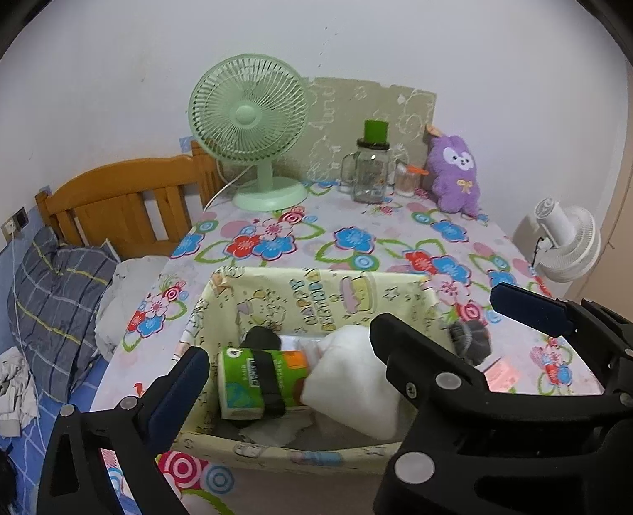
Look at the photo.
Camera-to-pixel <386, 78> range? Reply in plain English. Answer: Measured from the camera, pixel <386, 78> is 50.9 cm away.
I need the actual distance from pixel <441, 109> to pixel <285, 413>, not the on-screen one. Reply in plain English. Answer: The estimated distance from pixel <285, 413> to pixel <441, 109> is 73.3 cm.
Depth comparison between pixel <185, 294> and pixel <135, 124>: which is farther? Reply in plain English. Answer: Between pixel <185, 294> and pixel <135, 124>, the one lying at greater depth is pixel <135, 124>.
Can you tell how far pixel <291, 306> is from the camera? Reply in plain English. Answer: The distance between the camera and pixel <291, 306> comes out to 23.6 cm.
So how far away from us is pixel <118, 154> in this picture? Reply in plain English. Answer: Seen from the camera, pixel <118, 154> lies at a depth of 58.2 cm.
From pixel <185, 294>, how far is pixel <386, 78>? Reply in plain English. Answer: A straight line from pixel <185, 294> to pixel <386, 78> would be 64.5 cm long.
